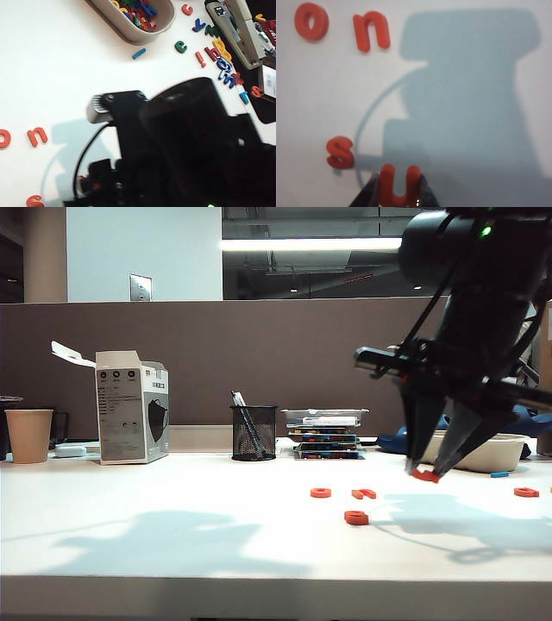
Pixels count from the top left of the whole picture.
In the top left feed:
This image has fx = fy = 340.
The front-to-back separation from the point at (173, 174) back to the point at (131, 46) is 0.331 metres.
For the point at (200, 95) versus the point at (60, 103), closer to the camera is the point at (200, 95).
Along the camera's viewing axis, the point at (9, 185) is 0.412 metres out.
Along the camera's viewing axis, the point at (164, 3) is 0.623 metres out.
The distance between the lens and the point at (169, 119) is 0.242 metres.
